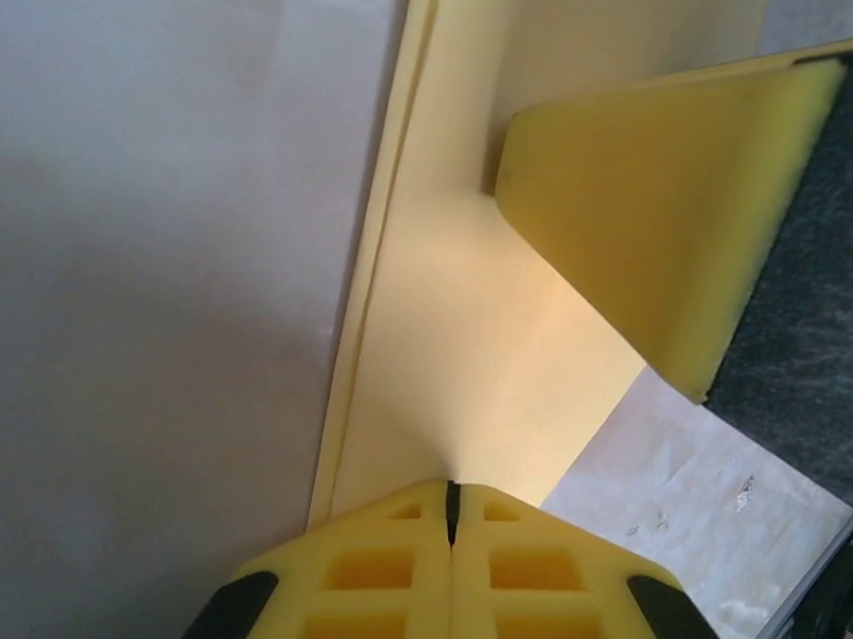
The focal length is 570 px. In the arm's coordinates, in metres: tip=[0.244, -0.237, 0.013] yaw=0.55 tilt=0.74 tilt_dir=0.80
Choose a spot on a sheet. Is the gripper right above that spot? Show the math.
Sheet: pixel (457, 319)
Where the gripper would land: (441, 507)
Error right in the image: about 0.003 m
Error up in the image: about 0.033 m
Image right, in the arm's axes = (cos(yaw), sin(yaw)) = (cos(0.55), sin(0.55)) = (0.853, 0.523)
Image up, in the arm's axes = (-sin(yaw), cos(yaw)) = (-0.523, 0.853)
Move = error right * image right + error up * image up = 0.003 * (0.853, 0.523) + 0.033 * (-0.523, 0.853) = (-0.015, 0.030) m
Goal = tip + move = (0.244, -0.237) + (-0.015, 0.030) = (0.229, -0.207) m
Length of the move = sqrt((-0.015)^2 + 0.030^2) = 0.034 m
Lined up (within 0.02 m)? 0.034 >= 0.02, so no
